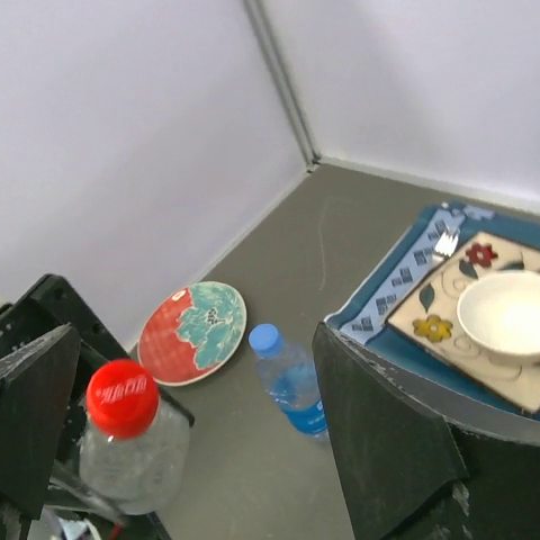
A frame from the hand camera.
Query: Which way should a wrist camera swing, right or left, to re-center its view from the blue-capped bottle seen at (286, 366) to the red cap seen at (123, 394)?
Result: Left
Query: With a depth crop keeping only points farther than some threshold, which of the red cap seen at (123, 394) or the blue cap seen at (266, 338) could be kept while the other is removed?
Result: The blue cap
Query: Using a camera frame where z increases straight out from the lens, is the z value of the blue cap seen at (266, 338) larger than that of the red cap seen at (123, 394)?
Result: Yes
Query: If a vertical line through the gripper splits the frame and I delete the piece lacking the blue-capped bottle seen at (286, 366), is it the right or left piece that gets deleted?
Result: Left
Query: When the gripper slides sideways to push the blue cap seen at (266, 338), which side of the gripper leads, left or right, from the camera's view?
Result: Right
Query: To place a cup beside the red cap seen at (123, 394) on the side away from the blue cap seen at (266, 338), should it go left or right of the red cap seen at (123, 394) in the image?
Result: Left
